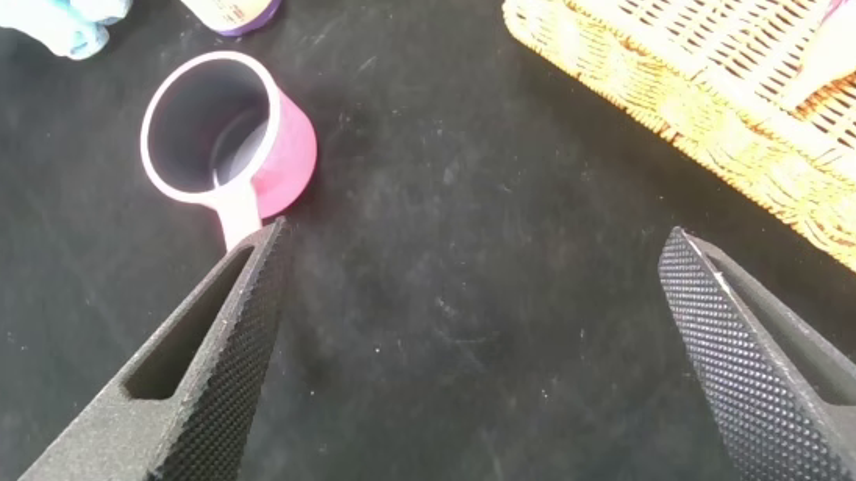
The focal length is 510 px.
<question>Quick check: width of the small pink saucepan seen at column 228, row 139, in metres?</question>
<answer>0.097</answer>
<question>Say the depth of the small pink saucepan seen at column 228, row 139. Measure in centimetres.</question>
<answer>34.1</answer>
